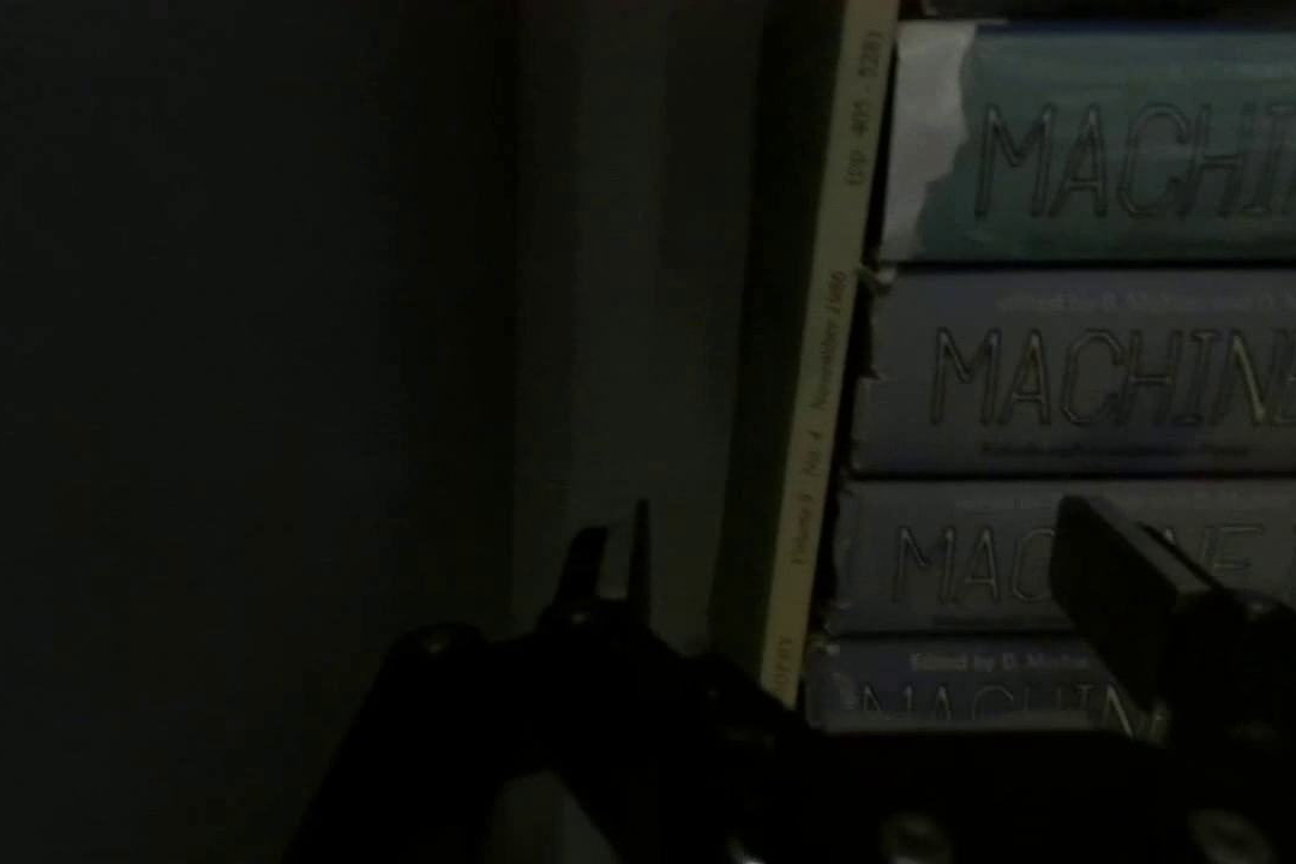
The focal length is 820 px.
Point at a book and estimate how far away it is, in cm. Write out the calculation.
Pixel: (1236, 370)
Endpoints: (1161, 269), (1161, 472)
Size in the image = 472 - 269 = 203 px
True size ≈ 4.2 cm
Distance = focal length * true size / size in the image = 820 * 4.2 / 203 = 17.0 cm
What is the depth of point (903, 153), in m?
0.145
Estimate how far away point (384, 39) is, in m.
0.174
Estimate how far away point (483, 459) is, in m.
0.289
